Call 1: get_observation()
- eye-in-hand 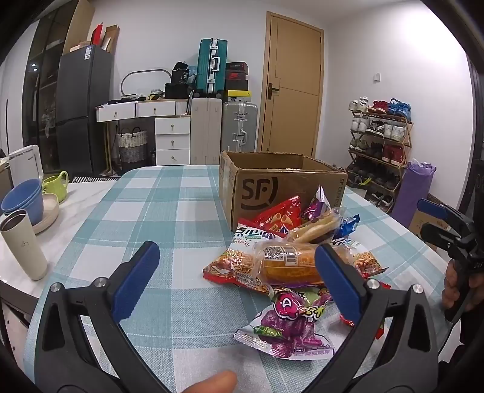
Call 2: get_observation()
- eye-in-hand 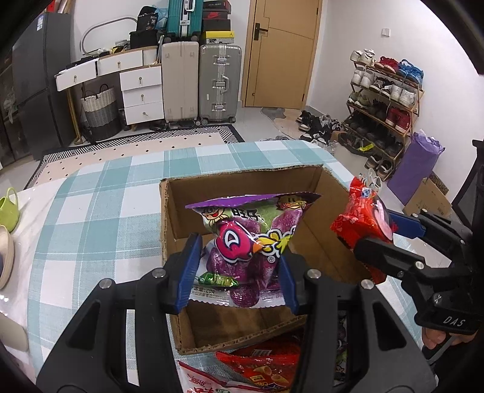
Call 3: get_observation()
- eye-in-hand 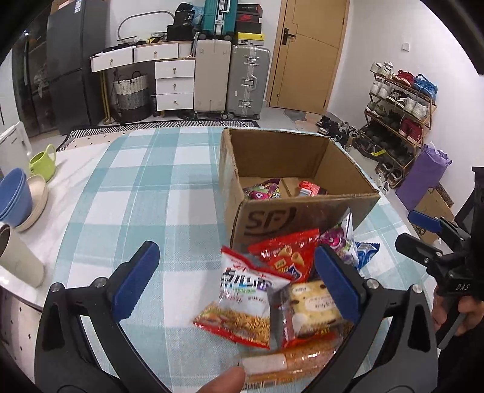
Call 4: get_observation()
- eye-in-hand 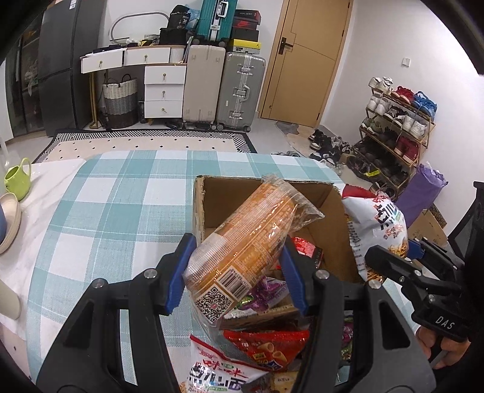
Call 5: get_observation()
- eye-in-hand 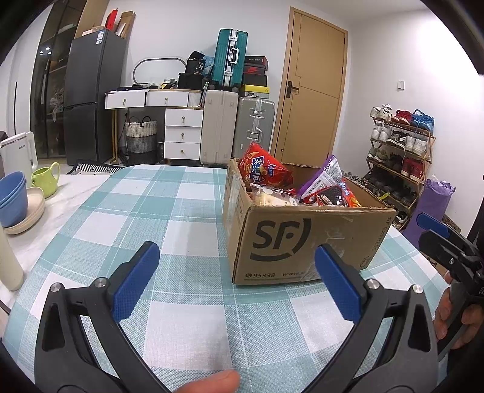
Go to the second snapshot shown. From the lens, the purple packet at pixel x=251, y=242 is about 10.7 centimeters away.
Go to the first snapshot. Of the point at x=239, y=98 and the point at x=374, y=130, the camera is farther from the point at x=239, y=98.
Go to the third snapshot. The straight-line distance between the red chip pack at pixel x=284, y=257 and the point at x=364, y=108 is 269.8 centimeters.
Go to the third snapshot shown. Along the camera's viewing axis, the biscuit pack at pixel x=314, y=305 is 16.7 centimeters out.
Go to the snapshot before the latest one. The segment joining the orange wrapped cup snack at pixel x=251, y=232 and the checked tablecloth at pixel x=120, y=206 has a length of 31.1 centimeters.
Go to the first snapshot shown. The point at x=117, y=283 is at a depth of 5.8 centimeters.
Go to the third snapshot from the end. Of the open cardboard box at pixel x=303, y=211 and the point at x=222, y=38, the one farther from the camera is the point at x=222, y=38.
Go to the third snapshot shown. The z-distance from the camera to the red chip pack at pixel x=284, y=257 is 21.5 centimeters.
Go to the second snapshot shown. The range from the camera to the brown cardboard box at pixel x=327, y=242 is 24.2 centimeters.
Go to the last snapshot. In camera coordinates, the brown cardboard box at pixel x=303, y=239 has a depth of 18.5 centimeters.
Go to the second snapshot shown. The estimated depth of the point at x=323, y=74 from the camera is 220.4 centimeters.
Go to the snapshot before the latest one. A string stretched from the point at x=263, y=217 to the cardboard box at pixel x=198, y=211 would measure 9.8 centimeters.
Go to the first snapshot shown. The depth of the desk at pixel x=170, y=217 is 37.0 centimeters.
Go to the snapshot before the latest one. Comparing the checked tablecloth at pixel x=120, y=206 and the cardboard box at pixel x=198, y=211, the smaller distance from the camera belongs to the cardboard box.
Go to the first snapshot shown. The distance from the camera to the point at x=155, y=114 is 175.2 centimeters.
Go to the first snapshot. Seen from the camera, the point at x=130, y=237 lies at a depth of 29.2 centimeters.
